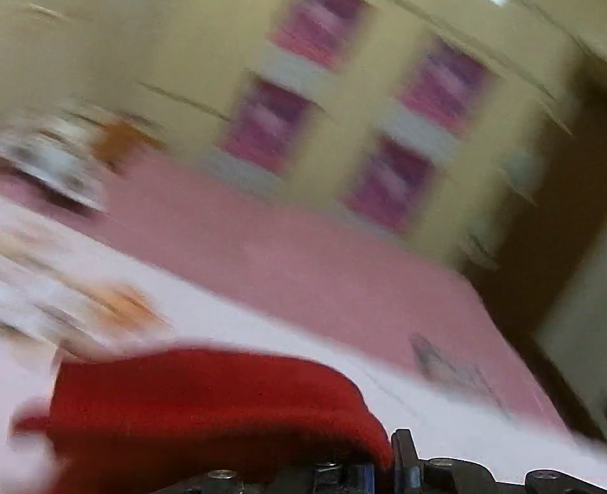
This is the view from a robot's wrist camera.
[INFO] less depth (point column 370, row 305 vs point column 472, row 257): Point column 370, row 305
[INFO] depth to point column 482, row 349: 1.15 m
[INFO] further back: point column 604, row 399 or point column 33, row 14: Point column 604, row 399
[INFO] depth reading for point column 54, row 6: 1.26 m
